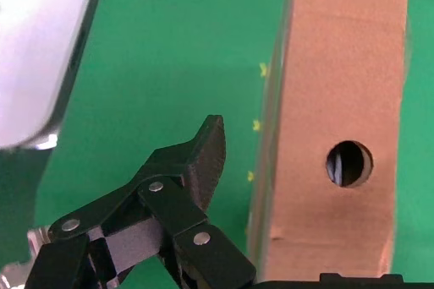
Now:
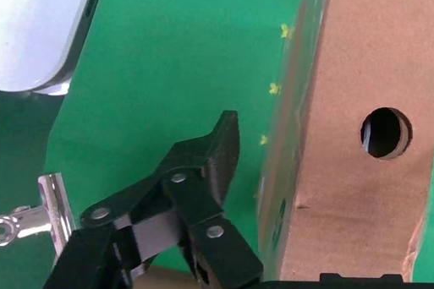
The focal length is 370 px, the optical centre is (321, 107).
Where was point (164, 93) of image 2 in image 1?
[151, 137]
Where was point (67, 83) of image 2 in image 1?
[55, 135]
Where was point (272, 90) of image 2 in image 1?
[256, 127]
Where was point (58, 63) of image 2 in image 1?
[45, 116]
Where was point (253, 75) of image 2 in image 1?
[237, 113]
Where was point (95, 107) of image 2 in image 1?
[83, 157]
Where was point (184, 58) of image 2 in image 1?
[170, 102]
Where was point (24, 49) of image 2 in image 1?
[10, 105]
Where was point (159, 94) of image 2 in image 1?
[146, 138]
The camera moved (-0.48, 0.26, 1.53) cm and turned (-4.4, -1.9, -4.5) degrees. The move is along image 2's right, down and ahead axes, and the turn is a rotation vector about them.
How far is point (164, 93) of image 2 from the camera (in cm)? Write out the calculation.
Same point in image 1: (151, 137)
Lens distortion: small
Without the rotation = (151, 137) rotated by (4.4, 1.9, 4.5) degrees = (165, 96)
Shift in y = 96 − 93 = 3 px, too small to triangulate
Depth by eye ≈ 37.9 cm
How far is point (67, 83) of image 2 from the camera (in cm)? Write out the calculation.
Same point in image 1: (55, 135)
Lens distortion: small
Without the rotation = (55, 135) rotated by (4.4, 1.9, 4.5) degrees = (73, 86)
Shift in x = 73 − 67 = 6 px, too small to triangulate
Depth by eye ≈ 38.6 cm
